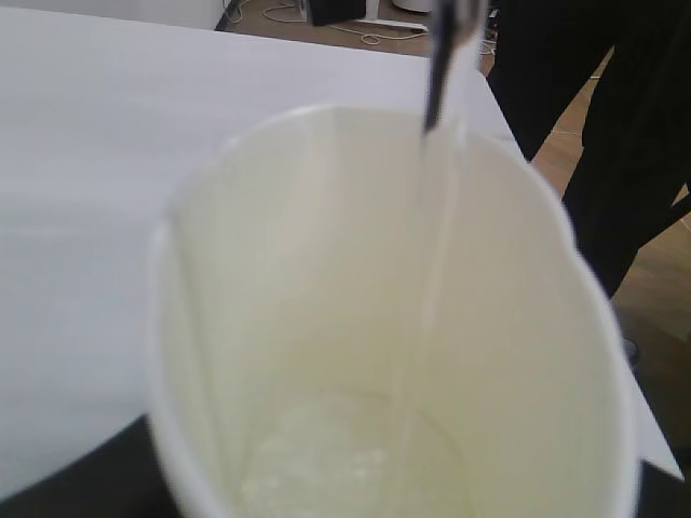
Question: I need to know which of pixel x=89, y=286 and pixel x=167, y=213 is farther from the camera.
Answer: pixel x=167, y=213

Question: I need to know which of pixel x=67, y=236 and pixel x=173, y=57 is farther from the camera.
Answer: pixel x=173, y=57

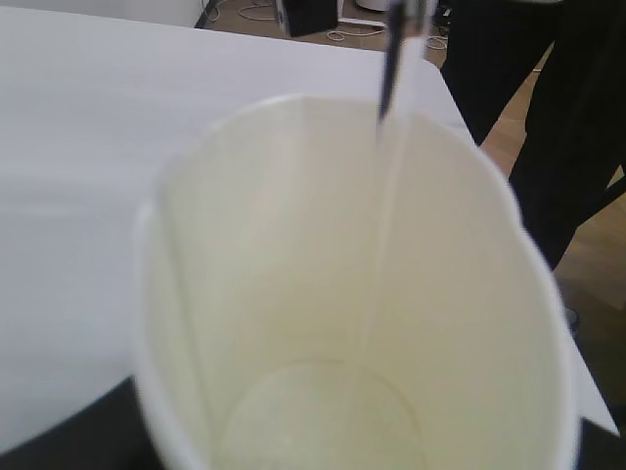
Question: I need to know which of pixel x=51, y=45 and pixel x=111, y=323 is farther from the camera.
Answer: pixel x=51, y=45

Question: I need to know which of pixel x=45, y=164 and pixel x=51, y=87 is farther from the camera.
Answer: pixel x=51, y=87

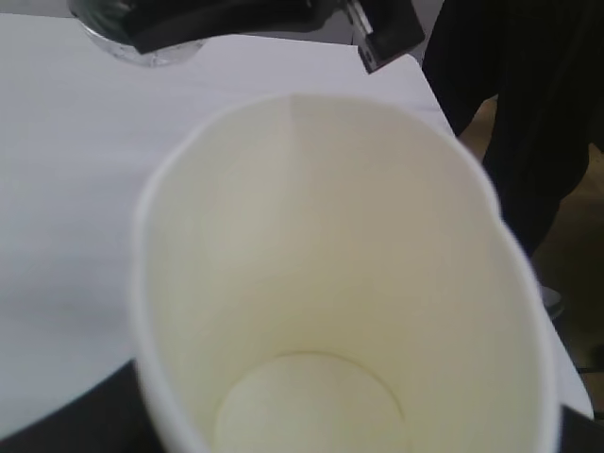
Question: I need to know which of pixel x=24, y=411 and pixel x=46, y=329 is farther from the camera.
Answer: pixel x=46, y=329

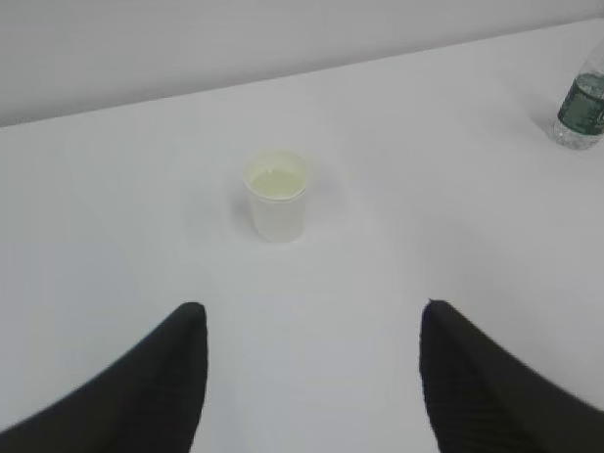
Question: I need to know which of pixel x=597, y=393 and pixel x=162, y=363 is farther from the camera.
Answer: pixel x=597, y=393

